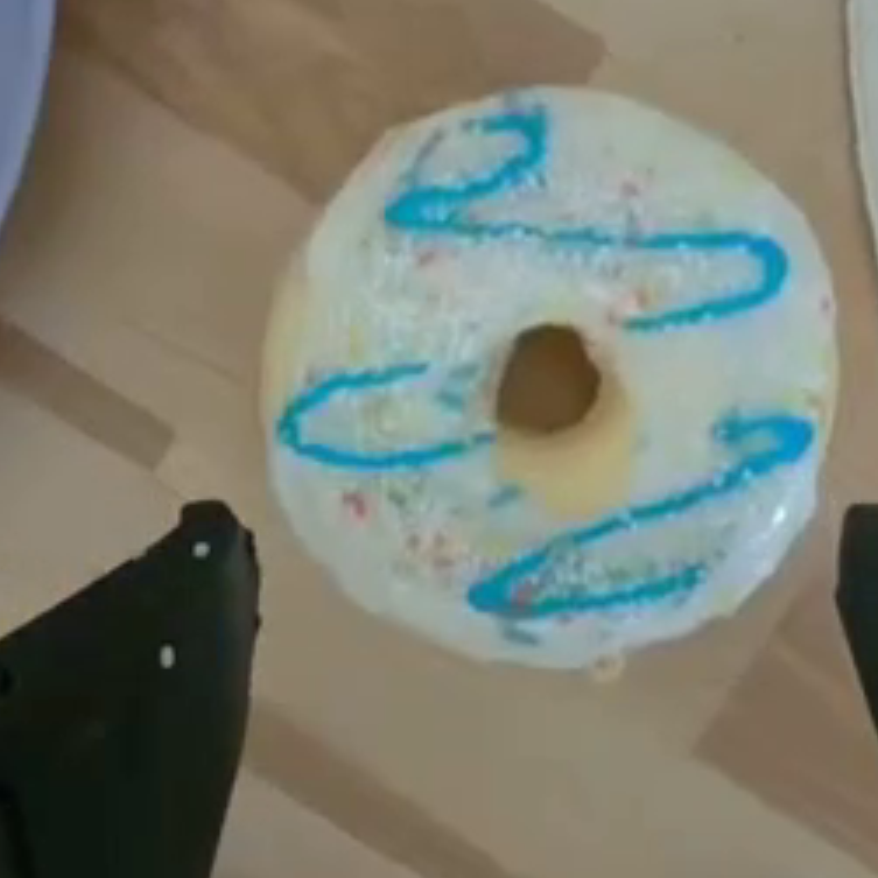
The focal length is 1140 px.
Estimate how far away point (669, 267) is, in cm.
15.2
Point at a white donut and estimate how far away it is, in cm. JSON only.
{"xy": [547, 218], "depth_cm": 15.1}
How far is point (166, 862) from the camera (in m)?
0.081
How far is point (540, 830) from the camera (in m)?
0.192
